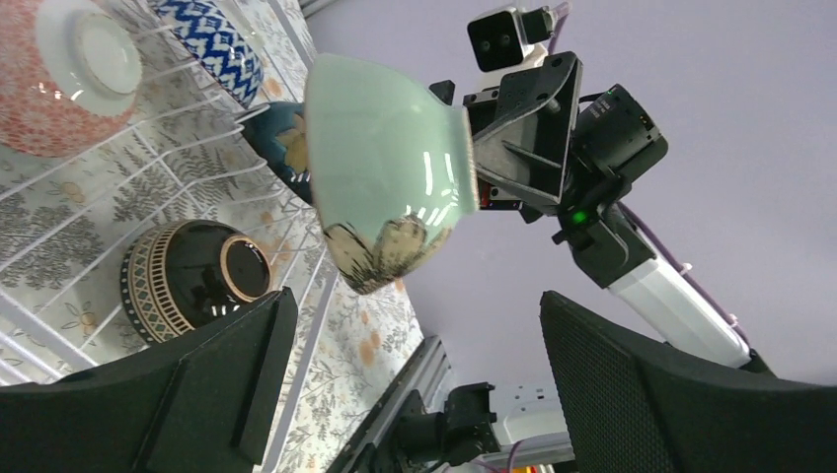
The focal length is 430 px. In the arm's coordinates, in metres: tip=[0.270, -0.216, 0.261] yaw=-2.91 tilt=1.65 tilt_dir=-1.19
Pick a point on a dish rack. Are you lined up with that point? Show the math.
Dish rack: at (176, 169)
Where the gripper would land if it went straight down: left of the image
Error right in the image ≈ -0.018 m (measured in the arm's xy plane; from this camera angle, the point appears right of the landing spot)
Error up in the image ≈ 0.245 m
Image right, in the arm's axes = (cos(yaw), sin(yaw)) = (cos(-2.91), sin(-2.91)) = (-0.973, -0.230)
Image up, in the arm's axes = (-sin(yaw), cos(yaw)) = (0.230, -0.973)
Move = error right × image right + error up × image up = -0.018 × (-0.973, -0.230) + 0.245 × (0.230, -0.973) = (0.074, -0.234) m
Target = tip + move = (0.270, -0.216) + (0.074, -0.234) = (0.344, -0.450) m
Length of the move = √(0.074² + (-0.234)²) = 0.245 m
Lined up (within 0.02 m)? 0.245 ≥ 0.02, so no
